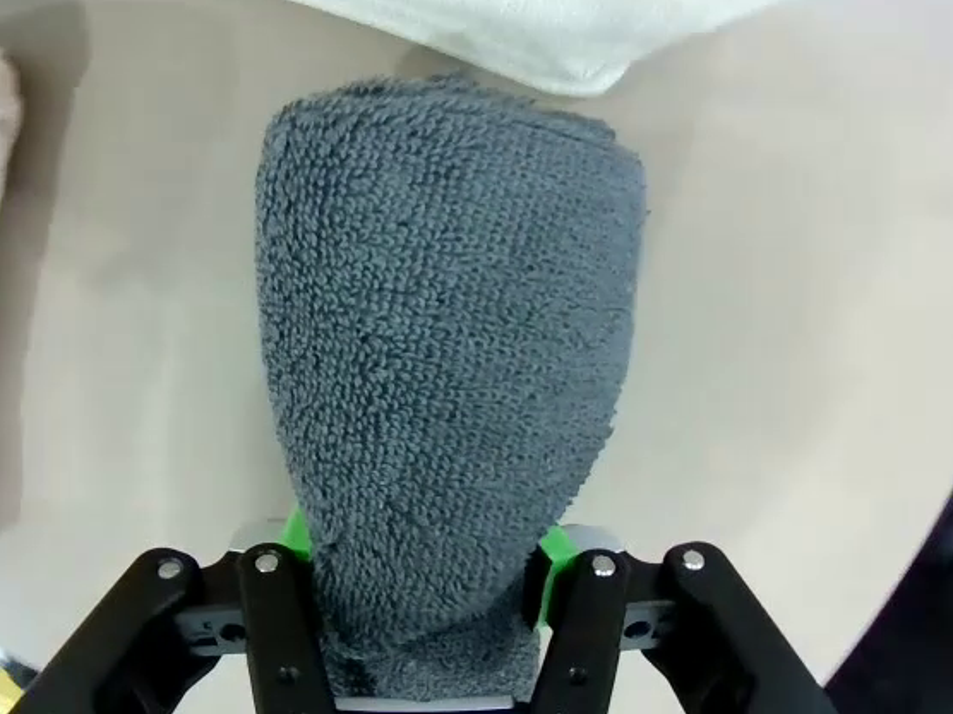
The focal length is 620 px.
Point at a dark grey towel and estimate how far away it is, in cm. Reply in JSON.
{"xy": [449, 339], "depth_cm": 9.2}
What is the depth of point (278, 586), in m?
0.094
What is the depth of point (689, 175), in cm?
19.8
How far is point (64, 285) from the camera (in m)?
0.187
